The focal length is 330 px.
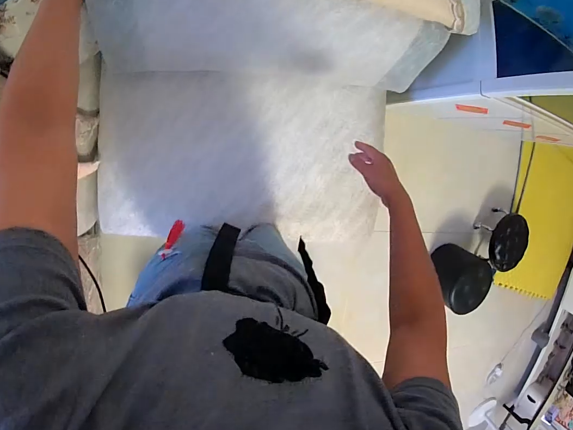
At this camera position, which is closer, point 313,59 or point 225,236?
point 225,236

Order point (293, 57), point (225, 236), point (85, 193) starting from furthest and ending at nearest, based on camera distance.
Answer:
1. point (85, 193)
2. point (293, 57)
3. point (225, 236)

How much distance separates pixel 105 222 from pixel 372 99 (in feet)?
3.03

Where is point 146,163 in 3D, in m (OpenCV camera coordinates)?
(-0.392, -0.146, 0.871)

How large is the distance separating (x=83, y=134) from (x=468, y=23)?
1.03 metres

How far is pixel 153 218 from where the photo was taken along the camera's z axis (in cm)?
92.8

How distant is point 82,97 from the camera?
793 millimetres

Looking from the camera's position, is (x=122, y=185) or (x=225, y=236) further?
(x=122, y=185)

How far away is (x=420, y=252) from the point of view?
19.12 inches

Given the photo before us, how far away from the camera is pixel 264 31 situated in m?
0.66

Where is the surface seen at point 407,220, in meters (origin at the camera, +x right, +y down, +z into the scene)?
(0.198, 0.010, 0.519)

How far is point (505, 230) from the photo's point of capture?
1.50m

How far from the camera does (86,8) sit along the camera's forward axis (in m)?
0.55

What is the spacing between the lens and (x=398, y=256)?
514mm

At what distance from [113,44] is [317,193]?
2.335 ft

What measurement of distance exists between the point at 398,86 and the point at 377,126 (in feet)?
0.52

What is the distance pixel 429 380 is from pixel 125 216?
2.957ft

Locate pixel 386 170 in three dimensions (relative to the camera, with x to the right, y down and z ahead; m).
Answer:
(0.183, -0.078, 0.581)

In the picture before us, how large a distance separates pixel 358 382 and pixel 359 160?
42.4 centimetres

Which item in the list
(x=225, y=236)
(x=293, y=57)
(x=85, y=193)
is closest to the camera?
(x=225, y=236)

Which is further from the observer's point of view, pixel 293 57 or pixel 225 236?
pixel 293 57

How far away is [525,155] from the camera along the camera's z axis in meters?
1.57

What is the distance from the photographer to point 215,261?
0.44 m
